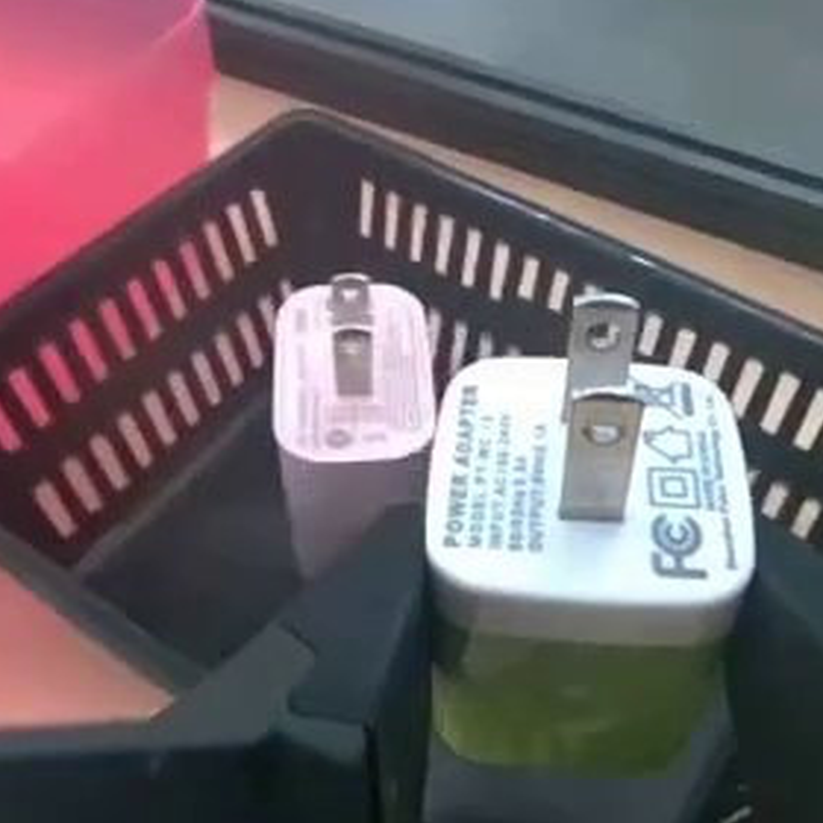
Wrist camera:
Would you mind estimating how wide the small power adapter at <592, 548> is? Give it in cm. 3.1
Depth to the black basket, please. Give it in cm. 17.6
